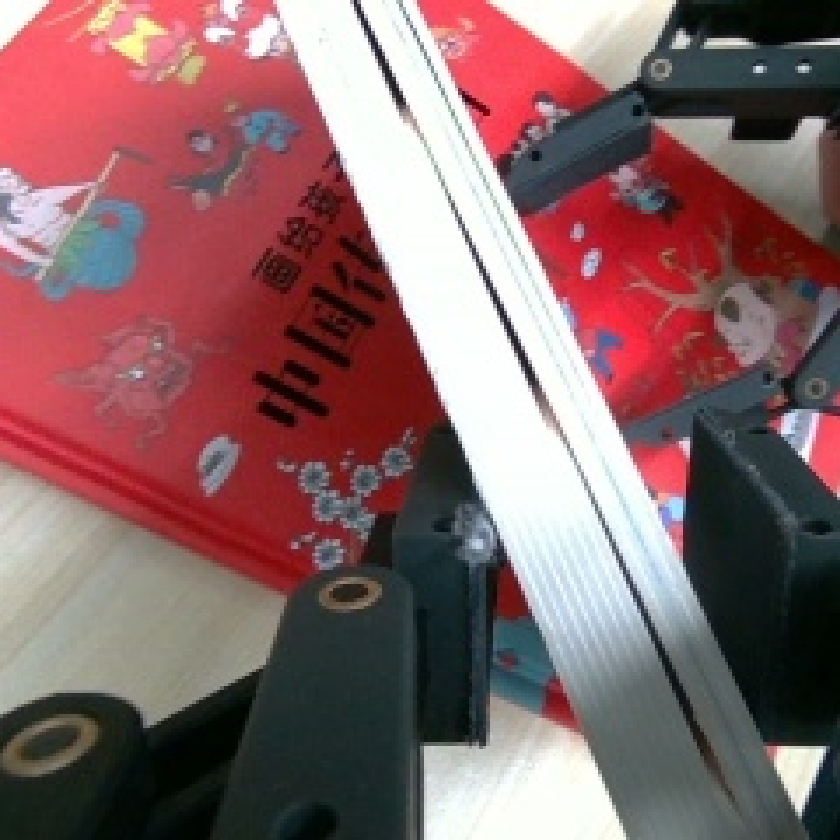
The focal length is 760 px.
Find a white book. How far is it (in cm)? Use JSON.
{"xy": [635, 652], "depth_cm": 7.3}
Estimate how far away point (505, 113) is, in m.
0.217
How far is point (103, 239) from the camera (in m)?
0.164
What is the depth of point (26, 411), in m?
0.150
